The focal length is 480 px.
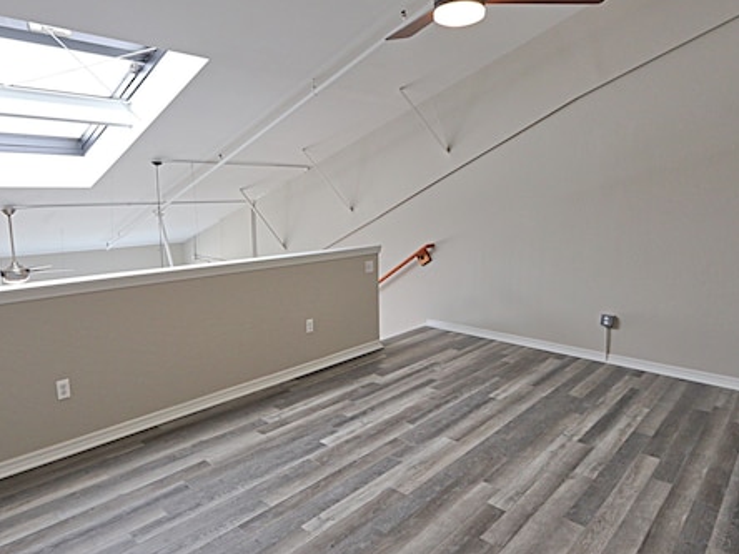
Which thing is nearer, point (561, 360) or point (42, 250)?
point (561, 360)

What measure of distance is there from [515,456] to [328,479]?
108 cm

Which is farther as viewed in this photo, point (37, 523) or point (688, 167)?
point (688, 167)

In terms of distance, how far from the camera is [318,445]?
2.88 meters

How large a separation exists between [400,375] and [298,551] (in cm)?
213

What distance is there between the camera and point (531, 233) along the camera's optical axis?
4.77 meters

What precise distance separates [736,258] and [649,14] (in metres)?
2.02

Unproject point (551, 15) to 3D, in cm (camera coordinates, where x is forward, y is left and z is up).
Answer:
(415, -155, 226)

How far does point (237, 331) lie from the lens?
3501 mm

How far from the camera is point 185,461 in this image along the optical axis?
2671 mm

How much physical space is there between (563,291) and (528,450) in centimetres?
214

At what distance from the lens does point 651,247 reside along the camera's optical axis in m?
4.13

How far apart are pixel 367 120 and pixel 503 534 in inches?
179

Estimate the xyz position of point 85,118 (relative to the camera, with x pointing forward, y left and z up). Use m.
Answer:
(4.13, 2.62, 1.46)

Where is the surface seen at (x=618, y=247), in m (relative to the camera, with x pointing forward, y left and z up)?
(4.29, -2.13, 0.27)

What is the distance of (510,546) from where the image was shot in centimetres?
210

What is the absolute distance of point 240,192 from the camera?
7147 millimetres

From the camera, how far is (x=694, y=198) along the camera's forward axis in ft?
12.8

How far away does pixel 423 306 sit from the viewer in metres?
5.73

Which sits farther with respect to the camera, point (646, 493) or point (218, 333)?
point (218, 333)

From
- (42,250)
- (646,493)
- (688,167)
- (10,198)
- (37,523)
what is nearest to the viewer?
(37,523)

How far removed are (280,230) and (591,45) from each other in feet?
15.8

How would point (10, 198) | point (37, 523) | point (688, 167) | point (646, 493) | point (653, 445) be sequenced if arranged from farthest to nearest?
1. point (10, 198)
2. point (688, 167)
3. point (653, 445)
4. point (646, 493)
5. point (37, 523)
